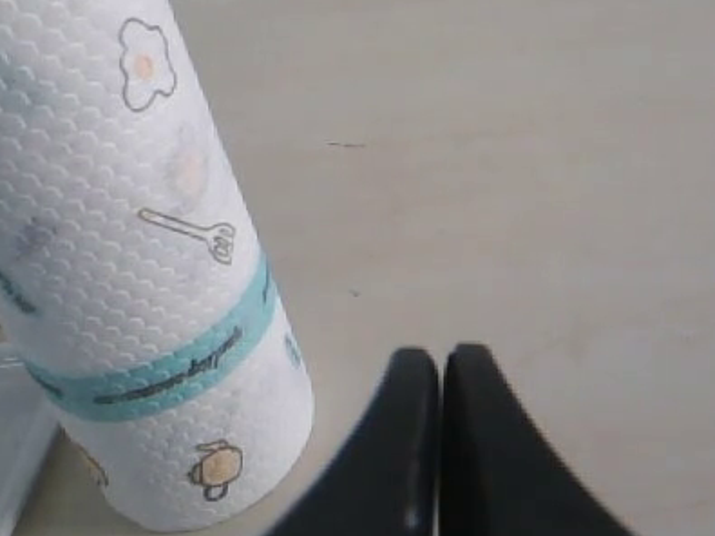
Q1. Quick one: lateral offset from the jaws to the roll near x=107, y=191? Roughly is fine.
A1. Left by 9 cm.

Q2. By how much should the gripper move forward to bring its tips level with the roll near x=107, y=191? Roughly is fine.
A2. 12 cm.

